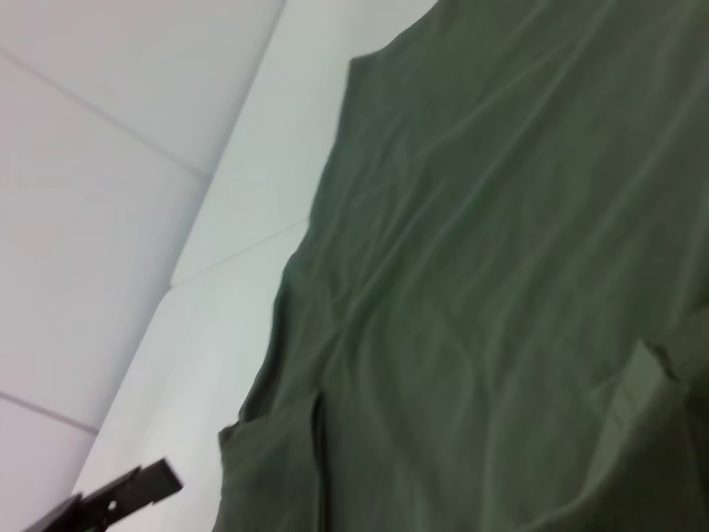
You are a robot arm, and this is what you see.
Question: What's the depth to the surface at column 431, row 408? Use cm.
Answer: 35.3

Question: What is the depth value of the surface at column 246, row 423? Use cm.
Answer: 48.6

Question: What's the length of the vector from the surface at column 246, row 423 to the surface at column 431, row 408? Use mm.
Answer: 183

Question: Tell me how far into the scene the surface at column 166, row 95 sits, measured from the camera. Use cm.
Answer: 98.4

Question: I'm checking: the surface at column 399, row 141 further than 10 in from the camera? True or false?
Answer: True

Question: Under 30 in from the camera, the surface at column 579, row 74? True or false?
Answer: True

